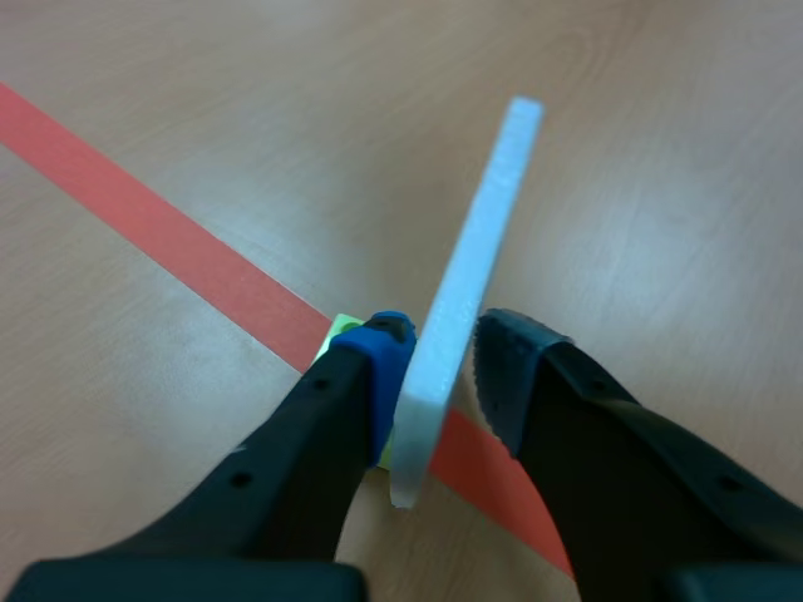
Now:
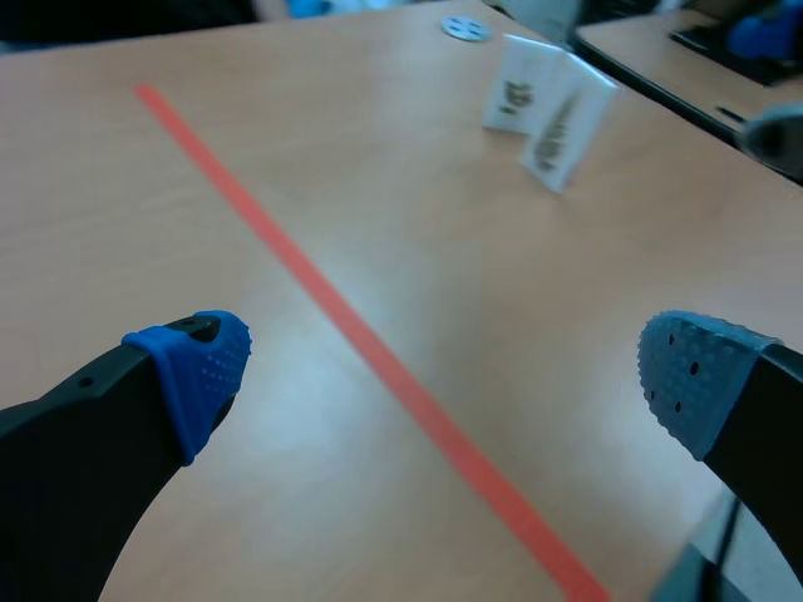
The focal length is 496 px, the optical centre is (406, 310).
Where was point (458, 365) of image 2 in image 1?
[388, 260]
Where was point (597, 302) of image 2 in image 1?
[596, 113]
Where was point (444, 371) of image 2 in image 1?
[364, 277]
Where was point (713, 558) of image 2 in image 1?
out of view
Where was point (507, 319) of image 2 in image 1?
[458, 162]
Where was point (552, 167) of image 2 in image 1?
out of view
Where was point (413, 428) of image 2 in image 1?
hidden
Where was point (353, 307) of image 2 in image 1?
[161, 195]
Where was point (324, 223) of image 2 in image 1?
[86, 58]
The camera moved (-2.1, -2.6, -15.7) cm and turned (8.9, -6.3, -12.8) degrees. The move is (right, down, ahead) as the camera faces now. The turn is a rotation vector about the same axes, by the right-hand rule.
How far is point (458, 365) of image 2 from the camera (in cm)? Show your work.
Match in image 1: (388, 260)
Lens distortion: small
With the camera's turn undone = (388, 260) rotated by (-8.9, 6.3, 12.8) degrees = (445, 340)
Disparity in y = 340 − 365 = -25 px
Pixels from centre = 340 − 310 = 30 px
Depth = (focal length × move down − pixels from centre × move ahead) ÷ disparity = (496 × (-2.6) − 30 × (-15.7)) ÷ (-25) = (-1289.6 − (-471)) ÷ (-25) = -818.6 ÷ (-25) = 32.7 cm
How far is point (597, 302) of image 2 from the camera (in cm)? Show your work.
Match in image 1: (596, 113)
Lens distortion: small
With the camera's turn undone = (596, 113) rotated by (-8.9, 6.3, 12.8) degrees = (683, 242)
Disparity in x = 683 − 597 = 86 px
Pixels from centre = 683 − 406 = 277 px
Depth = (focal length × move right − pixels from centre × move ahead) ÷ disparity = (496 × (-2.1) − 277 × (-15.7)) ÷ 86 = (-1041.6 − (-4348.9)) ÷ 86 = 3307.3 ÷ 86 = 38.5 cm
